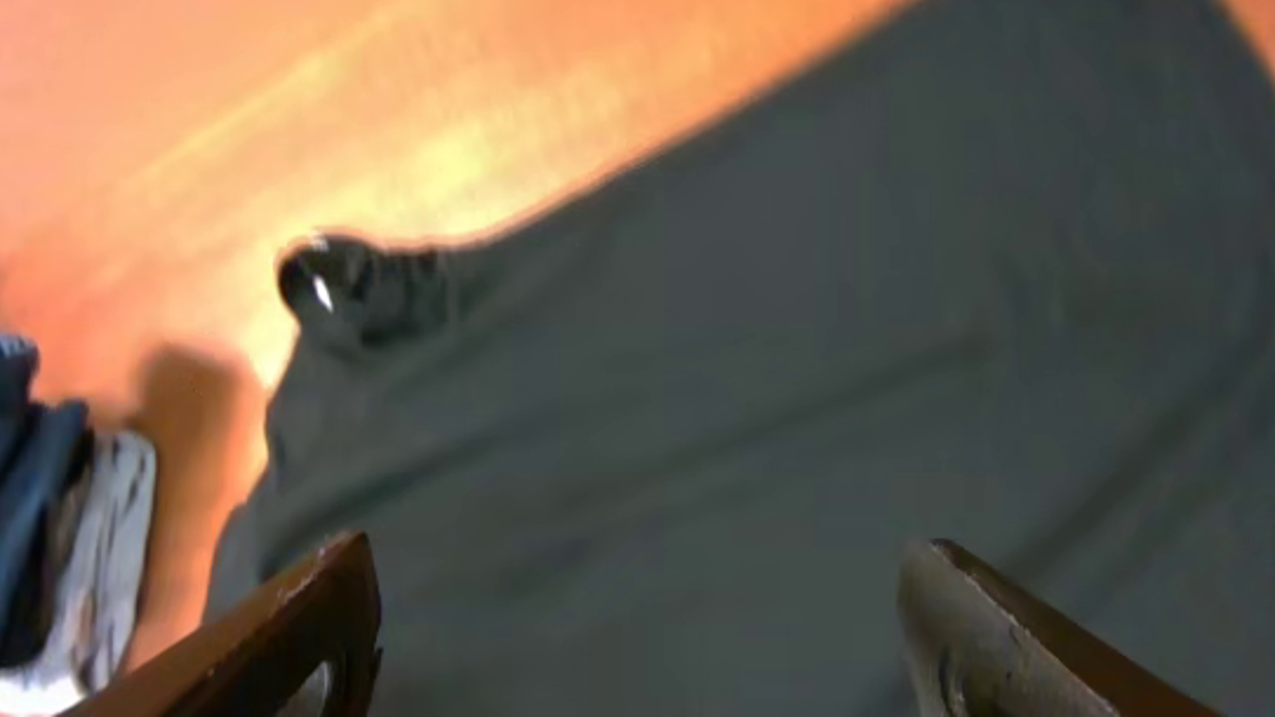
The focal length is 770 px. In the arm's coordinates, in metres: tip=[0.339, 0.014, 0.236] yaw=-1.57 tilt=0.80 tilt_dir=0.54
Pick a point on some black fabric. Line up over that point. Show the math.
Black fabric: pixel (975, 306)
Going straight down, the gripper lands at: (946, 507)
Offset right in the image ≈ 0.018 m
Offset up in the image ≈ 0.081 m
Image right, in the arm's axes = (cos(yaw), sin(yaw)) = (cos(-1.57), sin(-1.57)) = (0.001, -1.000)
Image up, in the arm's axes = (-sin(yaw), cos(yaw)) = (1.000, 0.001)
Move = offset right × image right + offset up × image up = 0.018 × (0.001, -1.000) + 0.081 × (1.000, 0.001) = (0.081, -0.018) m
New position = tip + move = (0.339, 0.014) + (0.081, -0.018) = (0.420, -0.004) m
Distance to move = √(0.081² + (-0.018)²) = 0.083 m
Already lined up (within 0.02 m)? 0.083 ≥ 0.02, so no
